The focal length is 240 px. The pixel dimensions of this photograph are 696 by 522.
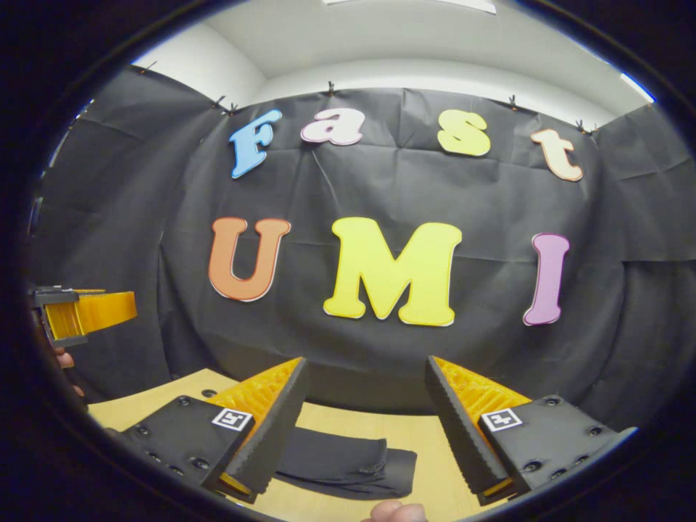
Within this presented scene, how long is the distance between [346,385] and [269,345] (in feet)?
0.845

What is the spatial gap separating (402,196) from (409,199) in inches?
0.86

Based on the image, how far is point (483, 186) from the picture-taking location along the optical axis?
55.4 centimetres

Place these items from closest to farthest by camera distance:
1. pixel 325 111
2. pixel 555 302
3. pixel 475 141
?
pixel 555 302, pixel 475 141, pixel 325 111

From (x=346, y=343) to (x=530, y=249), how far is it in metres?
0.591

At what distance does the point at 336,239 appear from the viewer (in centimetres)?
61.7

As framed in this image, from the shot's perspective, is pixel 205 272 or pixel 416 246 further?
pixel 205 272

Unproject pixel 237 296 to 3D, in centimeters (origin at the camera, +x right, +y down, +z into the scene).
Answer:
(-33.7, 11.7, 63.9)

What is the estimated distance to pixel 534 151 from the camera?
1.677ft

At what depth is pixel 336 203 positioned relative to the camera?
0.633 meters

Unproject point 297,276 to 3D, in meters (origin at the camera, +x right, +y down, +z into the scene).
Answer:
(-0.138, 0.048, 0.622)

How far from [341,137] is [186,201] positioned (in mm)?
633

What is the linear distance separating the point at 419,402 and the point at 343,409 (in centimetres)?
23.5

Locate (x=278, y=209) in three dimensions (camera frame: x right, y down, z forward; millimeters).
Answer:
(-210, -176, 662)

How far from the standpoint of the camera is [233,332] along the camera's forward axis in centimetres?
63.1

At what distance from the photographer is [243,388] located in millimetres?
93

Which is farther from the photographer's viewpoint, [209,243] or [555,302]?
[209,243]

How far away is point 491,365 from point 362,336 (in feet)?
1.285

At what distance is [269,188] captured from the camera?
2.216ft

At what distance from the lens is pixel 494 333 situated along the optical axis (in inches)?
19.78

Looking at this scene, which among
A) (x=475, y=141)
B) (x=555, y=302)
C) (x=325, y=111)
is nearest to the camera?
(x=555, y=302)

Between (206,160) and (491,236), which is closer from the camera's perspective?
(491,236)

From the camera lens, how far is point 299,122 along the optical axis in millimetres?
704
